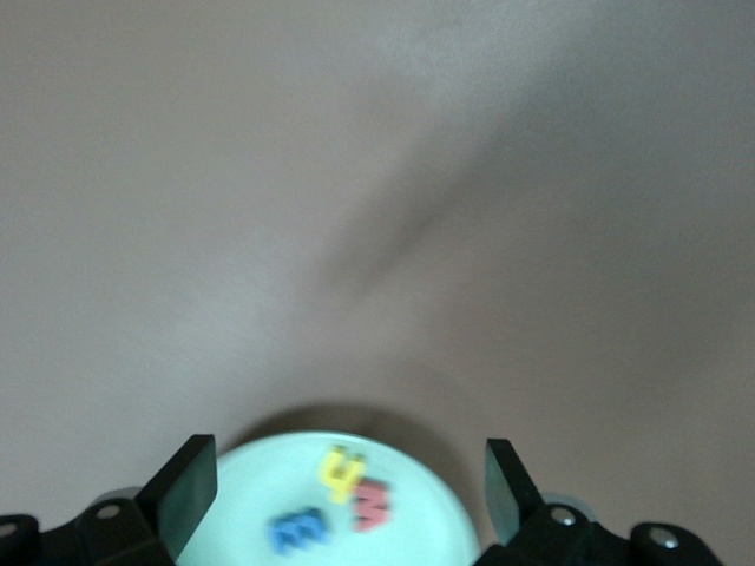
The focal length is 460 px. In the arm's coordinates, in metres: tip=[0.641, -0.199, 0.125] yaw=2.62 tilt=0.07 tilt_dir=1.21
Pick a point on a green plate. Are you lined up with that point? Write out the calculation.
Green plate: pixel (297, 501)
Where the gripper would land: (362, 353)
Error right in the picture ≈ -0.047 m
Error up in the picture ≈ -0.103 m
Picture right, in the arm's axes = (cos(yaw), sin(yaw)) = (cos(2.62), sin(2.62)) = (-0.867, 0.498)
Picture up, in the arm's axes = (-sin(yaw), cos(yaw)) = (-0.498, -0.867)
Move = error right × picture right + error up × picture up = -0.047 × (-0.867, 0.498) + (-0.103) × (-0.498, -0.867) = (0.092, 0.066) m
Goal = tip + move = (0.641, -0.199) + (0.092, 0.066) = (0.733, -0.133) m
Distance to move = √(0.092² + 0.066²) = 0.113 m
Lined up (within 0.02 m)? 0.113 ≥ 0.02, so no
